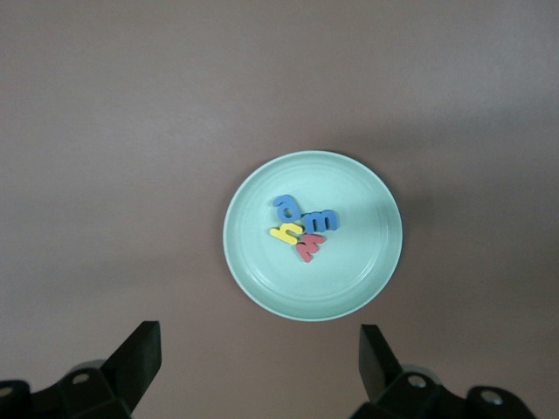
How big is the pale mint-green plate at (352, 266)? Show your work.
Real size ~ 20.1 cm
Edges: (224, 236), (402, 236)
Size in the image = 402 - 224 = 178 px
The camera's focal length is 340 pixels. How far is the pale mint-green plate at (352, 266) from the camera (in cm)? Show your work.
Distance = focal length * real size / size in the image = 340 * 20.1 / 178 = 38.4 cm
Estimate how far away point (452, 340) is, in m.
0.430
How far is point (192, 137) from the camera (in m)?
0.387
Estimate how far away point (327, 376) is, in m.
0.449
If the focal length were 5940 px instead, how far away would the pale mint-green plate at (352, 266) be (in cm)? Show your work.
Distance = focal length * real size / size in the image = 5940 * 20.1 / 178 = 670.8 cm
